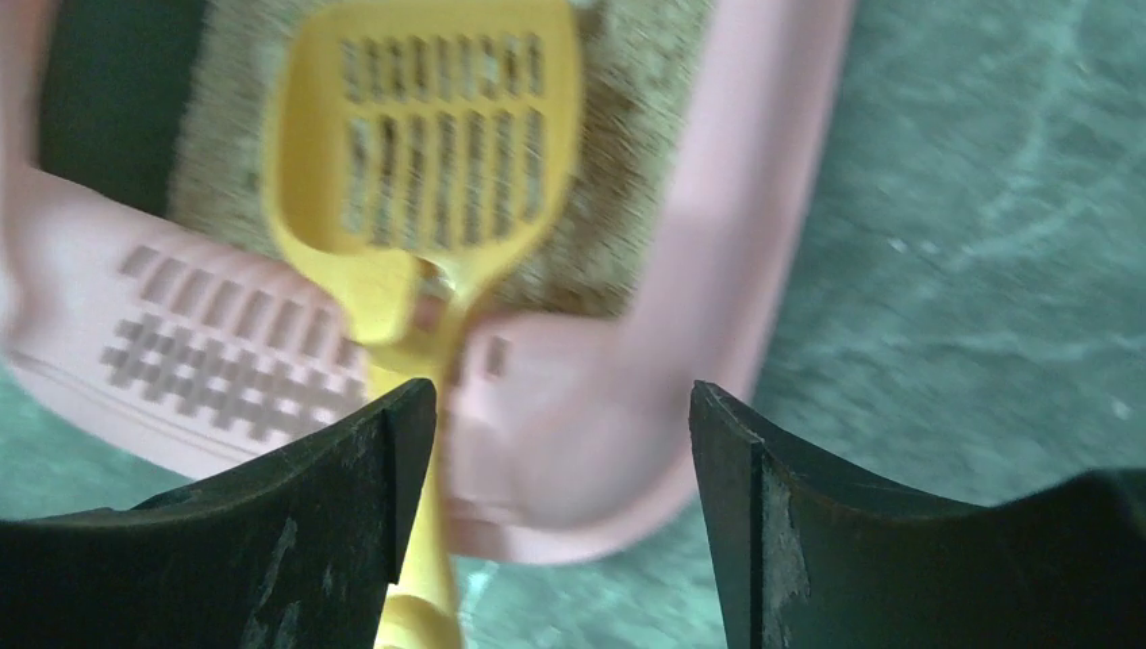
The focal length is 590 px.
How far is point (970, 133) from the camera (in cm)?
21.4
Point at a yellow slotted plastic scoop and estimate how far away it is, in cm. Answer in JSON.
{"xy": [423, 115], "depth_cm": 21.9}
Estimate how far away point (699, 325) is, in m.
0.155
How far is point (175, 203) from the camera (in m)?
0.251
